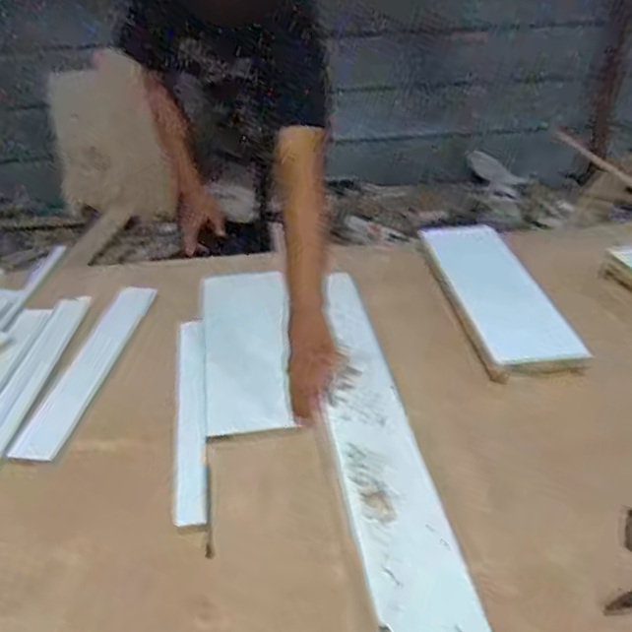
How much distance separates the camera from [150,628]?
2.421 feet

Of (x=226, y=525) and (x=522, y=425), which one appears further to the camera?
(x=522, y=425)

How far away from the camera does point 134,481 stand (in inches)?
35.73

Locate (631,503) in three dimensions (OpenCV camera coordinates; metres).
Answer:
(0.427, 0.254, 0.891)

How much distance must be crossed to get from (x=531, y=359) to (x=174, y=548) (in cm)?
63.2

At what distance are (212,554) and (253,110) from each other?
3.398 feet

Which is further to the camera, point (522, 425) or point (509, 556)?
point (522, 425)

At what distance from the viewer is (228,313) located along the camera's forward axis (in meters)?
1.256

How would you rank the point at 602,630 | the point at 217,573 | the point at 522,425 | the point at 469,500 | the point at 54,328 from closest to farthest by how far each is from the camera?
the point at 602,630 < the point at 217,573 < the point at 469,500 < the point at 522,425 < the point at 54,328

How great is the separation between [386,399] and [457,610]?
36.5 cm

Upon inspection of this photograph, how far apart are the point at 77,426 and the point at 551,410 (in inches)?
29.05

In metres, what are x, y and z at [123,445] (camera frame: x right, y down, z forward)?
(-0.280, 0.188, 0.959)

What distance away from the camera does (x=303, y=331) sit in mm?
1034

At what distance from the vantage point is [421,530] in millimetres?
825

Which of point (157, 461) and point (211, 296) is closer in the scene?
point (157, 461)

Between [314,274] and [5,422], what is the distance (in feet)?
1.714

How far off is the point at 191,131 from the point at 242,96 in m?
0.150

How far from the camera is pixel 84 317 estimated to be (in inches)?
47.94

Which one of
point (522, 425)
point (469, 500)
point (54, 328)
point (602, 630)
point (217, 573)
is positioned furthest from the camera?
point (54, 328)

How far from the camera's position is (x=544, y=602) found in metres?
0.749

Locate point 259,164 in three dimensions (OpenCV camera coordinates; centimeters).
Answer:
(-13.1, -34.9, 152.4)

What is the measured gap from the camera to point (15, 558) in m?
0.823

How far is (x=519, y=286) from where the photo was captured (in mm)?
1247
